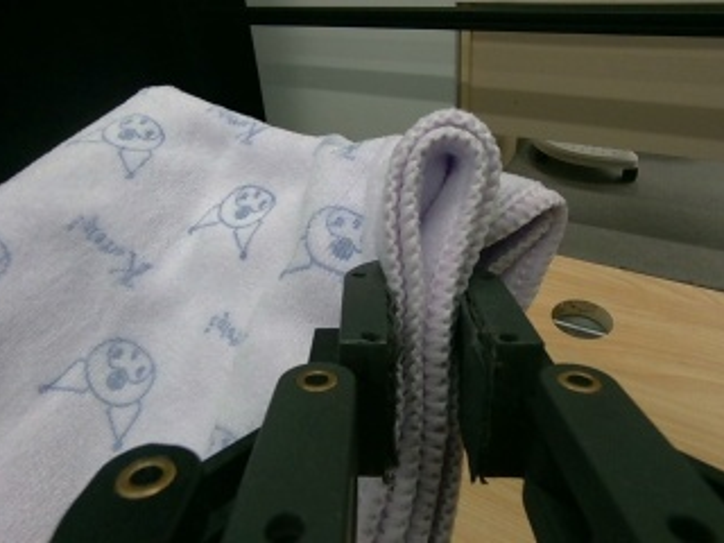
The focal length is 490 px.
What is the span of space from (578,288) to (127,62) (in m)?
1.13

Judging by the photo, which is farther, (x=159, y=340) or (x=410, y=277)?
(x=159, y=340)

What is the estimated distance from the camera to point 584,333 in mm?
398

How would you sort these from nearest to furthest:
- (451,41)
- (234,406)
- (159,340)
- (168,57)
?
(234,406) → (159,340) → (168,57) → (451,41)

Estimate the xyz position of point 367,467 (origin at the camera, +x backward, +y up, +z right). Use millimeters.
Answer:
(-81, -32, 1)

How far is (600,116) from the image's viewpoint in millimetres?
1260

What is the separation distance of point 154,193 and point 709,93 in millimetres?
1359

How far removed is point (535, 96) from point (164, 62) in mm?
956

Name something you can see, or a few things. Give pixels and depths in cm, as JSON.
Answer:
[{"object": "towel", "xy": [111, 295], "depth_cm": 12.7}]

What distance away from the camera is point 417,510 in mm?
90

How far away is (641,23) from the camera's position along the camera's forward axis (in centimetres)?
92.4

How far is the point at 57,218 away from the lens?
0.13 m

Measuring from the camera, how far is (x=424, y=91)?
4.695ft

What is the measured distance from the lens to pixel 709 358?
1.191ft

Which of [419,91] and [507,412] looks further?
[419,91]

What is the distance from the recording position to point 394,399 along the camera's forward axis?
3.24 inches

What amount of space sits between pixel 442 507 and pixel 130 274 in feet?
0.32

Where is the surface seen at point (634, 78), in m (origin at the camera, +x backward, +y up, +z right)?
(-1.172, 0.471, 0.665)
